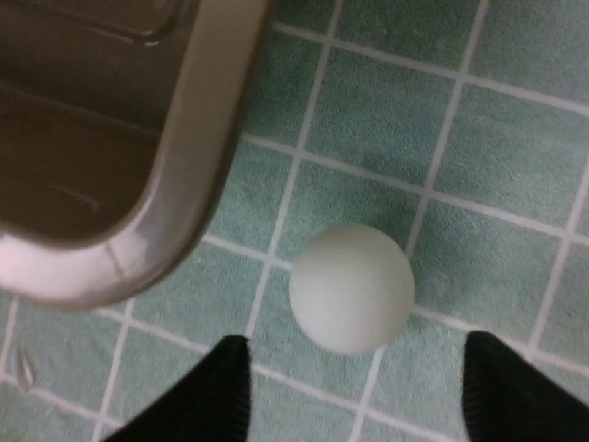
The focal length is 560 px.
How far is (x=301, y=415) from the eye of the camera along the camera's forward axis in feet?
0.683

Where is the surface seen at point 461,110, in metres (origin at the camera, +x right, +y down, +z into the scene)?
(0.058, -0.038, 0.191)

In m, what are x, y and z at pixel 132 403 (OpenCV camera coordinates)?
(-0.064, 0.073, 0.226)

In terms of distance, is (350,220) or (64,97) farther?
(64,97)

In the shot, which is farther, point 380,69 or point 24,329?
point 24,329

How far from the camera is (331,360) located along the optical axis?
20.5 cm

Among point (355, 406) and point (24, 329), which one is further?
point (24, 329)

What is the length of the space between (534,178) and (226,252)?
0.376ft

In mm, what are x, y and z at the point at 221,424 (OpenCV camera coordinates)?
(-12, 35, 95)

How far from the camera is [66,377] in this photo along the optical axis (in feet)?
0.764

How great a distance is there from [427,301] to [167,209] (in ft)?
0.359

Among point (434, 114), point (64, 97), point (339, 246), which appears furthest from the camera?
point (64, 97)

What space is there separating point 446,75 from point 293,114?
5.6 centimetres

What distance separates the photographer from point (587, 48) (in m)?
0.181

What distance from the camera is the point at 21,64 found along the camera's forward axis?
0.234m

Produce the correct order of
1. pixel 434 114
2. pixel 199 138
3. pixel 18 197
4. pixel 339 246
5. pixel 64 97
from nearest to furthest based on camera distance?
pixel 199 138 → pixel 18 197 → pixel 339 246 → pixel 434 114 → pixel 64 97

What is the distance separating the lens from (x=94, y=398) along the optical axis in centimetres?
23.0

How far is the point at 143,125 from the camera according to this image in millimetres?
219

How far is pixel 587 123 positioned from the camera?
0.181 metres

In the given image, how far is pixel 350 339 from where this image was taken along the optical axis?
17.2 cm

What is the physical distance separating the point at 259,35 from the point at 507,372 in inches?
3.22
